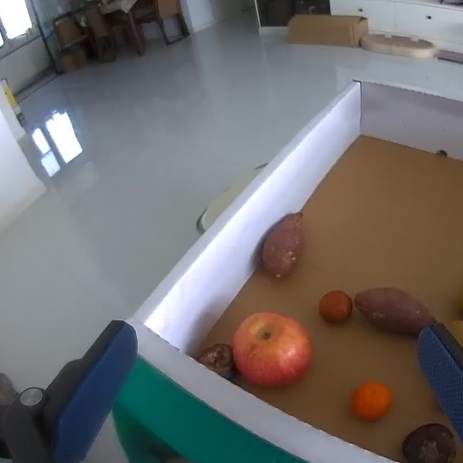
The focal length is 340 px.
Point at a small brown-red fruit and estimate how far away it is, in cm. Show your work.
Location: (335, 306)
Endpoints: (318, 307), (353, 307)
Size in pixels = 353 - 318 = 35 px
True size ≈ 3.4 cm
Distance = focal length · true size / size in pixels = 340 · 3.4 / 35 = 33.0 cm
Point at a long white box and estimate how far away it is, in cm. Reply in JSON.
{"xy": [192, 279], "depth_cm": 28.1}
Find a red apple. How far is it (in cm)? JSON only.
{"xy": [272, 349], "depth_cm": 26.0}
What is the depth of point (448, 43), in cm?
242.7
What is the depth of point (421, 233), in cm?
38.4
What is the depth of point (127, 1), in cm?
306.9
